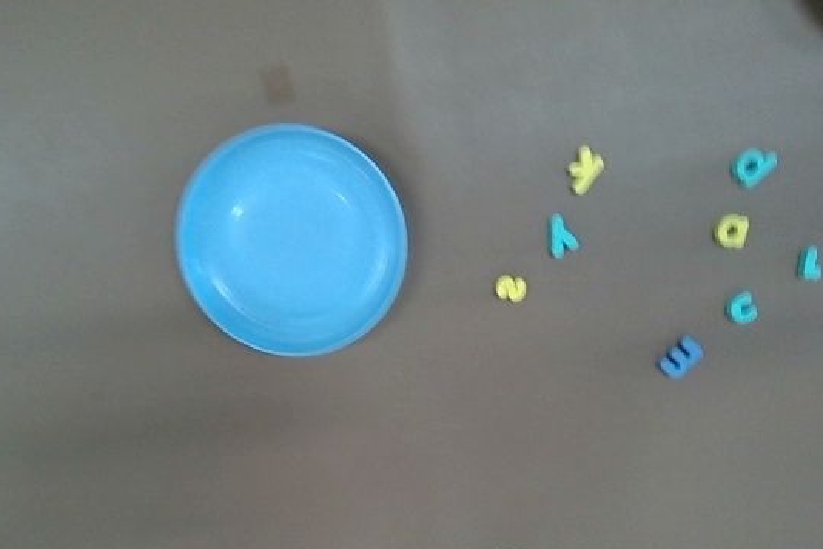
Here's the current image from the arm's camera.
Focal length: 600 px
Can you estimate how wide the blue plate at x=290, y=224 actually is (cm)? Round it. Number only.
20
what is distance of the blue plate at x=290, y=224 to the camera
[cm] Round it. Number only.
53
